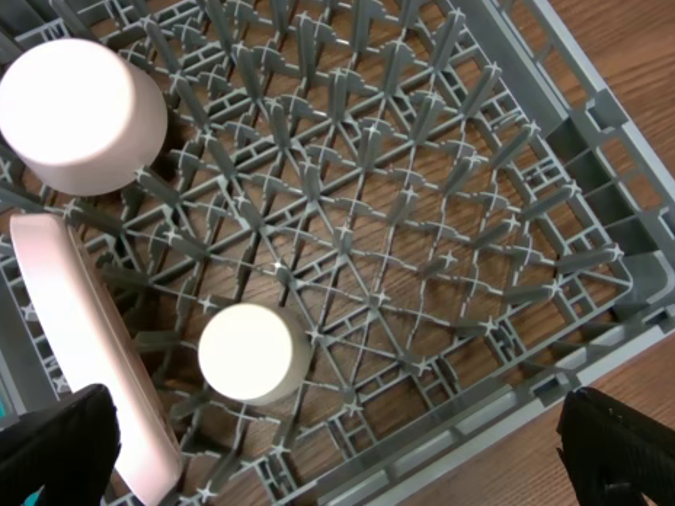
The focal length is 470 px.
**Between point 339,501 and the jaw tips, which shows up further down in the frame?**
Point 339,501.

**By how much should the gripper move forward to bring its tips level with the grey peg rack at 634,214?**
Around 26.8 centimeters.

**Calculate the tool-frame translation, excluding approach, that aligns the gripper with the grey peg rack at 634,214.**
Right by 22.6 centimeters; down by 6.0 centimeters.

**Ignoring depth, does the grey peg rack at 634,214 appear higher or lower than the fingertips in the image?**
Higher.

